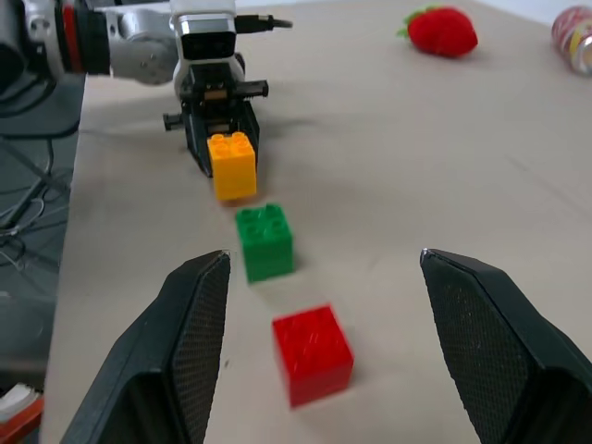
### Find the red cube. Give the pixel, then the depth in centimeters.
[312, 351], 16.9 centimeters

